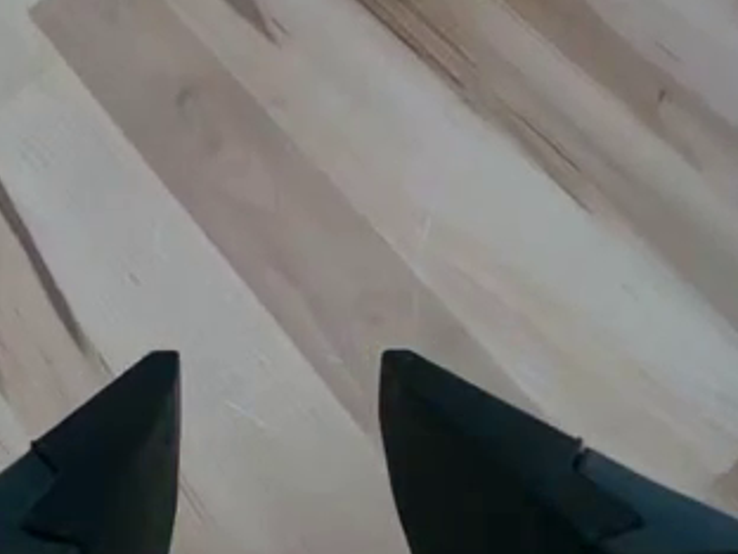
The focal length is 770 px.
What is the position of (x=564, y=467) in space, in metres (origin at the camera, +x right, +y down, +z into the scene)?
(0.018, 0.018, 0.076)

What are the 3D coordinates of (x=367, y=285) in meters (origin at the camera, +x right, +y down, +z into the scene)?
(-0.001, 0.003, 0.246)

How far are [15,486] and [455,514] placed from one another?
0.05 meters

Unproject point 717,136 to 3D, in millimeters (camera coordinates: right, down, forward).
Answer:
(105, -44, 259)

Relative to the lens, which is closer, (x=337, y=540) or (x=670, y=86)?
(x=337, y=540)

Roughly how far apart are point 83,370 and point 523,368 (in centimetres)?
13.6

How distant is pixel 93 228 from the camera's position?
0.25 metres

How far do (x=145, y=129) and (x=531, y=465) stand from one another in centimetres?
21.9

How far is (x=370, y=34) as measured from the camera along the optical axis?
27.1 cm

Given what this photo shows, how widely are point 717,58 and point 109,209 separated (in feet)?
0.67

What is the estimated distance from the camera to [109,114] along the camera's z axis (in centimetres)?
26.3

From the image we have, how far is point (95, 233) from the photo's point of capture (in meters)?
0.25

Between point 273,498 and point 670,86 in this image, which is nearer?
point 273,498

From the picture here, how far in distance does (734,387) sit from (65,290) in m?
0.20

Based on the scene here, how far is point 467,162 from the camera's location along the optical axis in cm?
25.8

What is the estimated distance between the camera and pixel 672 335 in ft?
0.79

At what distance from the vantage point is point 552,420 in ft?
0.77

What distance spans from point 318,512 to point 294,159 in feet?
0.37

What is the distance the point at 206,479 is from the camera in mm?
228

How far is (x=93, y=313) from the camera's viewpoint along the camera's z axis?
0.24m
